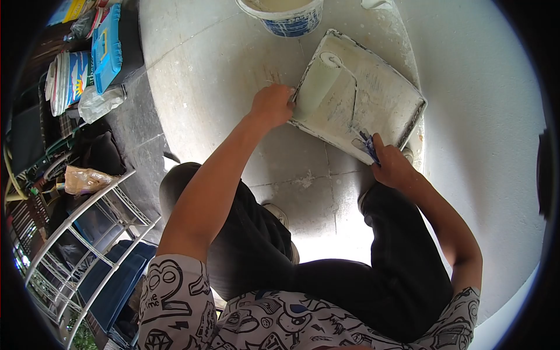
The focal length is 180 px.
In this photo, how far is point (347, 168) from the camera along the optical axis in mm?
557

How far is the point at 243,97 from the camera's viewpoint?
51.3 centimetres

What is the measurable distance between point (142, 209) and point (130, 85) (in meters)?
0.800

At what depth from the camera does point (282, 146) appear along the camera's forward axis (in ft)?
1.861

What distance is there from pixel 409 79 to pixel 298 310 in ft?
2.110

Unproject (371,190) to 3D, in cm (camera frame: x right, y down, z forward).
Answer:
(29.4, 4.8, 50.8)

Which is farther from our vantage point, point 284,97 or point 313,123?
point 313,123

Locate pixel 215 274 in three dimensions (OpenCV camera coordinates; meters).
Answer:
(-0.127, 0.206, 0.312)

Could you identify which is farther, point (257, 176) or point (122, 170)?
point (122, 170)

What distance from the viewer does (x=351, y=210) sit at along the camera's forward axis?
24.68 inches

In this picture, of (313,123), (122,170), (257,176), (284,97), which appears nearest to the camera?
(284,97)

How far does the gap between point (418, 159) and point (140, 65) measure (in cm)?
115.0

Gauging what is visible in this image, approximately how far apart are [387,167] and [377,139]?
0.068 m

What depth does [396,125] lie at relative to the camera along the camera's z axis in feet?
1.421

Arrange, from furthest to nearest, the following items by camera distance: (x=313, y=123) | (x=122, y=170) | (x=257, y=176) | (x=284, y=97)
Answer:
(x=122, y=170) > (x=257, y=176) > (x=313, y=123) > (x=284, y=97)

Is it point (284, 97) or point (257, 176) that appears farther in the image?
point (257, 176)

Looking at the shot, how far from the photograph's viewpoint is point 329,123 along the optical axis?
18.85 inches

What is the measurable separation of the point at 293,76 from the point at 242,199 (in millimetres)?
367

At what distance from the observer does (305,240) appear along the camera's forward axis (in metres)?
0.740

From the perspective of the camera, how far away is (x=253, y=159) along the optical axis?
23.92 inches

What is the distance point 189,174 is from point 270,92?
0.726 ft

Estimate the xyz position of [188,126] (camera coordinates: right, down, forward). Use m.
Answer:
(-0.332, -0.182, 0.597)

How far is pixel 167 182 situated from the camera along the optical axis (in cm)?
29.0
